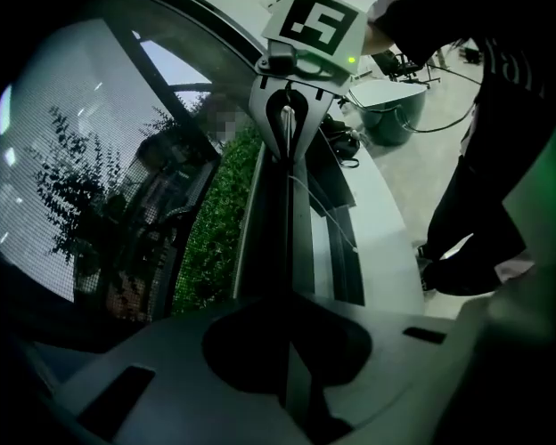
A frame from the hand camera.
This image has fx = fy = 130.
Query: Give me the range from the camera to the spot located at 285,227.
Result: 0.141 metres.
Query: How far into the scene is the point at 209,141, counting from the camera?
Result: 0.443 metres.
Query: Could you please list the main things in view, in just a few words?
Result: Gripper, square black-and-white marker, glass, greenery, white surface, green bin, cables, person in dark clothes
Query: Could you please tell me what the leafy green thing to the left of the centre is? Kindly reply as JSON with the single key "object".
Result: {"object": "hedge or leafy plants"}
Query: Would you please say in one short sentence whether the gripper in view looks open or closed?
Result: The gripper looks closed, or nearly so.
Query: depth from camera for the point at 380,284
Result: 0.557 metres.
